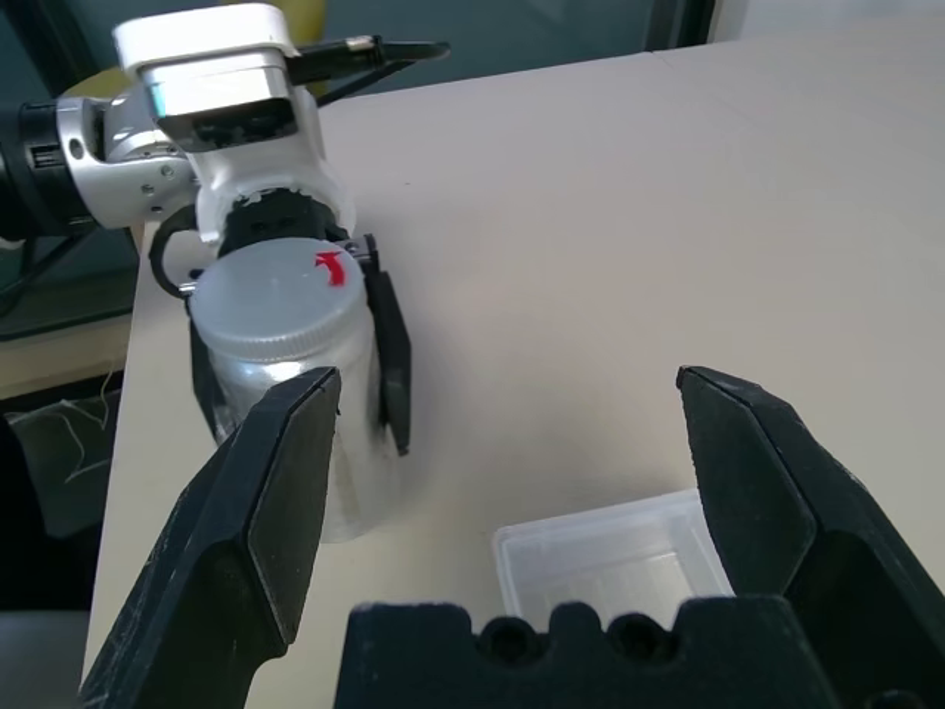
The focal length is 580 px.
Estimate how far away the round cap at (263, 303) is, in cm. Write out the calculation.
Actual size ≈ 5.0 cm
Edge pixels: (193, 317), (364, 283)
Apparent size = √((364 − 193)² + (317 − 283)²) = 174 px
Depth = focal length × actual size / apparent size = 580 × 5.0 / 174 = 16.7 cm
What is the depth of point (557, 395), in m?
0.35
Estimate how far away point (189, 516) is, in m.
0.08
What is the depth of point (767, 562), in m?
0.09
